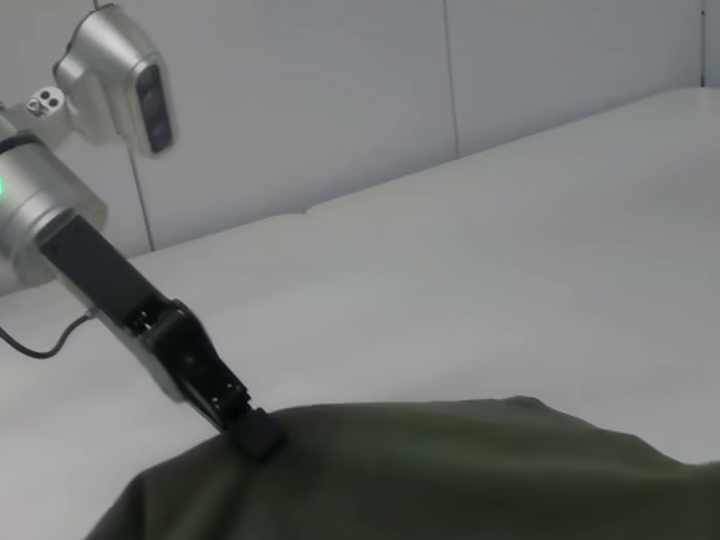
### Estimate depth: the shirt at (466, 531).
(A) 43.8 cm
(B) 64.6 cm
A

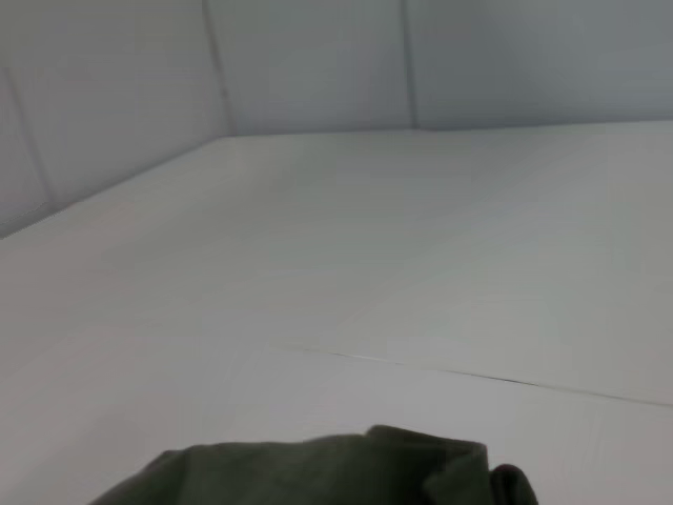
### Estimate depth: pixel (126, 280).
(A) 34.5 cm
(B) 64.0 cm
B

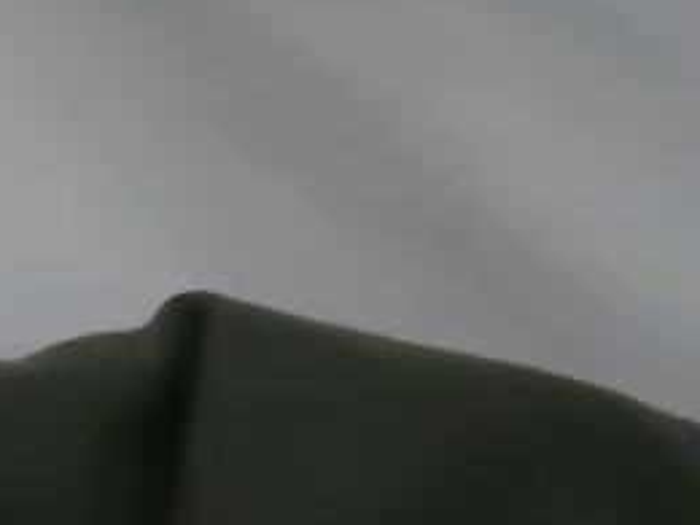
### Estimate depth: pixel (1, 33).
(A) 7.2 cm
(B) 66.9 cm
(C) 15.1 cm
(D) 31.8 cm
D

